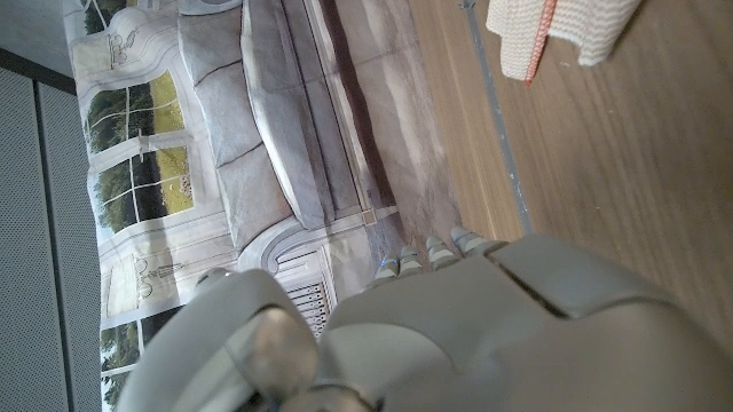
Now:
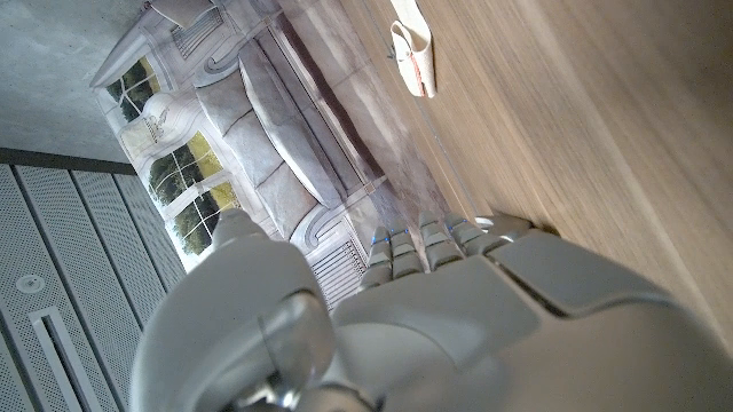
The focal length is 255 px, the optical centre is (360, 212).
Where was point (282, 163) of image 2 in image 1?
[259, 144]
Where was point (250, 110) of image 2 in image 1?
[237, 61]
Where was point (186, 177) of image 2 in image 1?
[131, 125]
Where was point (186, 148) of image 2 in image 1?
[146, 88]
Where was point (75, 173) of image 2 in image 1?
[40, 86]
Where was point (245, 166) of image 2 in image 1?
[213, 134]
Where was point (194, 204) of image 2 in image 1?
[129, 163]
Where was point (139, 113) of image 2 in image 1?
[104, 27]
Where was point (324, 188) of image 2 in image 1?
[306, 197]
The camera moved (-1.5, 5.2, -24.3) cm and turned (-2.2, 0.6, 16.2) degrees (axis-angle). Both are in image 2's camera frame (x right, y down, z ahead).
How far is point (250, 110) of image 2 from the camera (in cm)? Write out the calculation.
In image 1: (237, 61)
Lens distortion: small, but non-square pixels can throw off triangulation
Depth by eye ≈ 81.2 cm
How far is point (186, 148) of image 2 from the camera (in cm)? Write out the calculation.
In image 1: (146, 88)
Lens distortion: small, but non-square pixels can throw off triangulation
Depth by eye ≈ 88.6 cm
